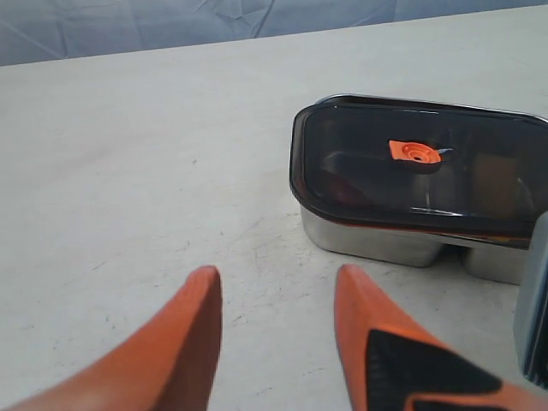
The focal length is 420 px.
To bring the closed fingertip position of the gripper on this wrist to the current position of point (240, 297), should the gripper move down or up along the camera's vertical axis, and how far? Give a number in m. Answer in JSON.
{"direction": "down", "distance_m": 0.055}

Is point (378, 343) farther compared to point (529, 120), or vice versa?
point (529, 120)

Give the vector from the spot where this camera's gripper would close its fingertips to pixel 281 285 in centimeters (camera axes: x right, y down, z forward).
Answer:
(0.5, 4.7, 21.8)

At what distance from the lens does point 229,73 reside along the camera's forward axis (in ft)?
1.808

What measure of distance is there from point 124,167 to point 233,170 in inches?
4.38

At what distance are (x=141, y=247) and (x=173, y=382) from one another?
12.22 inches

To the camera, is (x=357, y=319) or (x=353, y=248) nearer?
(x=357, y=319)

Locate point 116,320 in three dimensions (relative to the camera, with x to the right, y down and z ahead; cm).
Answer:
(-11.8, 10.0, 31.8)

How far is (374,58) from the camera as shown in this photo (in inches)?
22.57

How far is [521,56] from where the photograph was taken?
570mm

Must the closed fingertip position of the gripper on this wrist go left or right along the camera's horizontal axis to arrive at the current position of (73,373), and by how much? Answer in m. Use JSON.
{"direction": "left", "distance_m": 0.139}

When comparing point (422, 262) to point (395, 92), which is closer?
point (422, 262)

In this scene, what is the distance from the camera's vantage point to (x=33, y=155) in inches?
17.51

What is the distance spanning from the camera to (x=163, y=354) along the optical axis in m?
0.074

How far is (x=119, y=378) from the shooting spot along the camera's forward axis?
6.7 cm

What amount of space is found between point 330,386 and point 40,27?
62.3 centimetres

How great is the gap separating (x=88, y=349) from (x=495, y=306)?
302mm

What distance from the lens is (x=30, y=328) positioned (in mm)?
315

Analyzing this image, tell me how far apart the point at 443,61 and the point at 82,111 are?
1.509 ft

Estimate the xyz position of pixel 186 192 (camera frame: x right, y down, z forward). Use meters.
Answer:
(-0.084, 0.005, 0.407)

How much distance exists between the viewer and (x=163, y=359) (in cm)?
7.3

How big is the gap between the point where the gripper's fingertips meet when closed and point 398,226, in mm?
184

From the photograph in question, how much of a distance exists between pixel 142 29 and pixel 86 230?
0.379 metres

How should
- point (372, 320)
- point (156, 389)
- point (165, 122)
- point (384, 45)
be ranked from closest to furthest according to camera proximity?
point (156, 389)
point (372, 320)
point (165, 122)
point (384, 45)

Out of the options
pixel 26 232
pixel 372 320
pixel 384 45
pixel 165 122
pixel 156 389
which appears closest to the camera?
pixel 156 389

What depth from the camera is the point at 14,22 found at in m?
0.609

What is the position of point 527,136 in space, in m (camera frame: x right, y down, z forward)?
(0.204, -0.040, 0.341)
